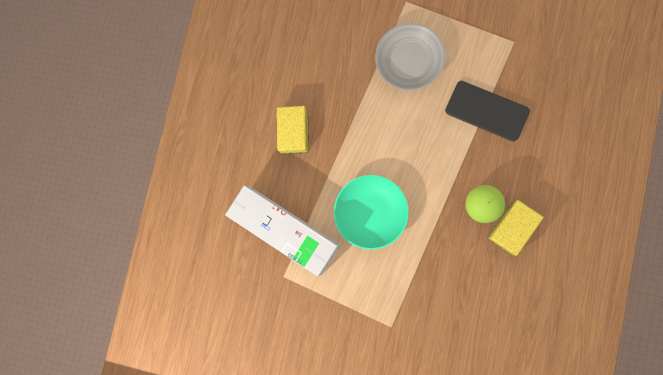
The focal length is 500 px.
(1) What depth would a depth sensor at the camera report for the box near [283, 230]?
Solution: The camera is 38.0 inches from the box near [283, 230].
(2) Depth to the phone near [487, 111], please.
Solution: Roughly 39.6 inches.
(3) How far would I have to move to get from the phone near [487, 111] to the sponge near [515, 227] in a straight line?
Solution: I get 9.5 inches.
